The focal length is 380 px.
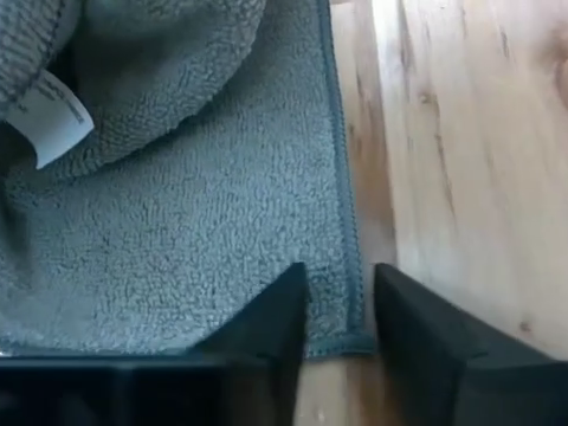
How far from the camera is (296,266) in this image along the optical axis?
10.0cm

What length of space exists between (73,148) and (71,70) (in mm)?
30

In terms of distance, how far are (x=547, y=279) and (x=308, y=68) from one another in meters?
0.096

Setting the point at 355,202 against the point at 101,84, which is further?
the point at 101,84

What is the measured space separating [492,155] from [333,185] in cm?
4.4

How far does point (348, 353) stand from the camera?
0.092m

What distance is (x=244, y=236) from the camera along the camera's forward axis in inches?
4.37

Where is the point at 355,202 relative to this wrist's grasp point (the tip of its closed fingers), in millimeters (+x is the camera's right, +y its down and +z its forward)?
(2, -23, -2)

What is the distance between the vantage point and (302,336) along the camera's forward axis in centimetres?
9.0

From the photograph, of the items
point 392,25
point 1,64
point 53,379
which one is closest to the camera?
point 53,379

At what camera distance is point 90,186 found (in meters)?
0.133

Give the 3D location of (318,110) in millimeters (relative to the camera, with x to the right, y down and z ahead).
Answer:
(11, -33, 123)

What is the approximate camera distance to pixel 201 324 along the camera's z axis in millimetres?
105

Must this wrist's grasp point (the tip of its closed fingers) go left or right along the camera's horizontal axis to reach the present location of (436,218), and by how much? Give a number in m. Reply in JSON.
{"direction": "right", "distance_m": 0.022}

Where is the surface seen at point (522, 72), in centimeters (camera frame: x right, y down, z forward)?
(7.0, -4.1, 10.7)

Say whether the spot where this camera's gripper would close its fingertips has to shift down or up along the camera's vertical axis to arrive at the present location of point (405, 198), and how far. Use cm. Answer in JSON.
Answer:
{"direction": "up", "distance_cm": 2.4}

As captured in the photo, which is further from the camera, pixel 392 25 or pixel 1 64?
pixel 392 25

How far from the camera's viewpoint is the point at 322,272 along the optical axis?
0.100 m

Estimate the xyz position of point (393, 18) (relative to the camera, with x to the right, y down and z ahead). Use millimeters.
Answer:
(37, -66, 127)

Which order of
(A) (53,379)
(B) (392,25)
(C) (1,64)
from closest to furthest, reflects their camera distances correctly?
(A) (53,379), (C) (1,64), (B) (392,25)

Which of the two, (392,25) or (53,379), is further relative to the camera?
(392,25)

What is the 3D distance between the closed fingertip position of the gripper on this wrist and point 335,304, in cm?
1.3

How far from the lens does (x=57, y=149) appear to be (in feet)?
0.425

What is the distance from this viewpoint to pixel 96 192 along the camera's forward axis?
0.132m

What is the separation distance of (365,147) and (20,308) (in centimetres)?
11.4
